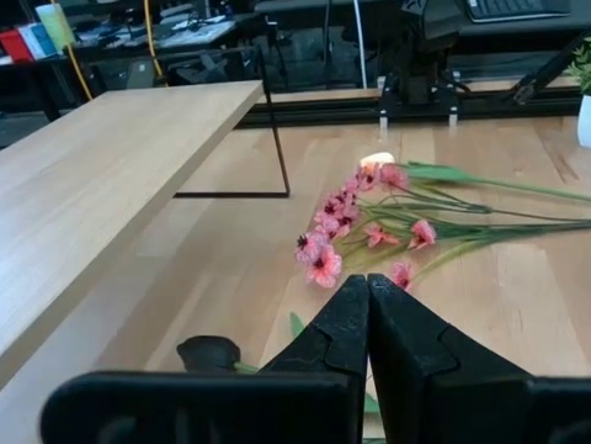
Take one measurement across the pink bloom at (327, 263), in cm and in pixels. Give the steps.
Actual size ~ 3.1 cm
Edge pixels: (318, 282), (334, 250)
Size in pixels = sqrt((334 - 318)**2 + (282 - 250)**2) = 36 px
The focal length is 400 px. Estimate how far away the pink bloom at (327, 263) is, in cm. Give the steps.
Depth = focal length * actual size / size in pixels = 400 * 3.1 / 36 = 34.4 cm
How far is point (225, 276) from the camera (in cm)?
39.6
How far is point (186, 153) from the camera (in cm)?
28.9
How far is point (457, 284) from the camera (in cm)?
34.9
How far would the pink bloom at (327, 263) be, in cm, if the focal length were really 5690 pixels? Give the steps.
Depth = focal length * actual size / size in pixels = 5690 * 3.1 / 36 = 490.0 cm
